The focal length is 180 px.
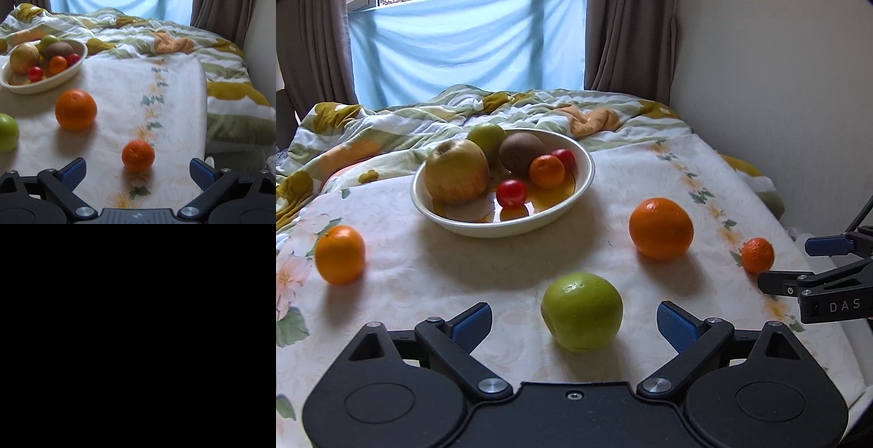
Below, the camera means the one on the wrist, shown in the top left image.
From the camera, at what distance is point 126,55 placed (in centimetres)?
66.0

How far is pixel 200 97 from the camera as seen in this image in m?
0.28

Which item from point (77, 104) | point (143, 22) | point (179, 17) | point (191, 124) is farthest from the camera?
point (179, 17)

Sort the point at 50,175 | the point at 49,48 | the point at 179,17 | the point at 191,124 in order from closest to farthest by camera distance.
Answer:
the point at 50,175, the point at 191,124, the point at 49,48, the point at 179,17

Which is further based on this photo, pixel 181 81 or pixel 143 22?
pixel 143 22

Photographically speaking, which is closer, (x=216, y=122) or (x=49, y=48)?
(x=49, y=48)

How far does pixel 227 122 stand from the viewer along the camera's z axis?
1.395 feet

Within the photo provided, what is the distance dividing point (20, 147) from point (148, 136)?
18.0 centimetres

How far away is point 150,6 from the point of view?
4.338 feet

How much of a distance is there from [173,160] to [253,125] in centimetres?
32.5

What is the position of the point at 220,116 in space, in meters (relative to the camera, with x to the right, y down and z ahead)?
(0.218, 0.010, 0.437)

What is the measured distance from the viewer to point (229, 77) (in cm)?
68.4

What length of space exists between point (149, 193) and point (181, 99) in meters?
0.16

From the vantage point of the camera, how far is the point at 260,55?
0.83m

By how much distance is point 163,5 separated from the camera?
130.0 cm

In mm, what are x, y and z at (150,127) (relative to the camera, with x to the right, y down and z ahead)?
(17, 21, 246)

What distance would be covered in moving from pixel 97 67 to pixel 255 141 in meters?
0.44

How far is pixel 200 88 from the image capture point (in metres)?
0.29

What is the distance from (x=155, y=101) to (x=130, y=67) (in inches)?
4.33

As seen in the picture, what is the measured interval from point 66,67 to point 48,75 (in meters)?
0.05

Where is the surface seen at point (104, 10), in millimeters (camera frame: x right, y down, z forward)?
(-251, -771, 1188)

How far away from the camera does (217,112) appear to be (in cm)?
44.5
